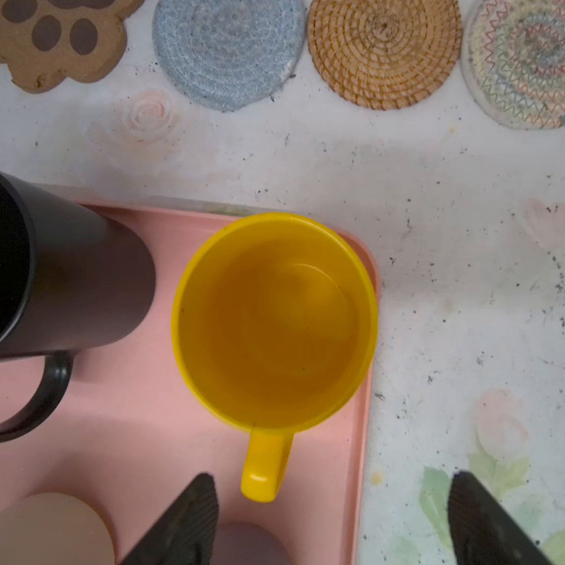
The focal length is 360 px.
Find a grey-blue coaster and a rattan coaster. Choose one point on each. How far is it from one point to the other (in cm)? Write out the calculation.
Grey-blue coaster: pixel (231, 19), depth ≈ 24.9 cm
Rattan coaster: pixel (383, 19), depth ≈ 25.0 cm
Gap in the image plane ≈ 10.6 cm
Depth gap = 25.0 − 24.9 = 0.1 cm
Straight-line distance = √(gap in the image plane² + depth gap²) = √(10.6² + 0.1²) = 10.6 cm
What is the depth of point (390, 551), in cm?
23.1
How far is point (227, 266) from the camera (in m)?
0.164
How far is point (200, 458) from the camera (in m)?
0.233
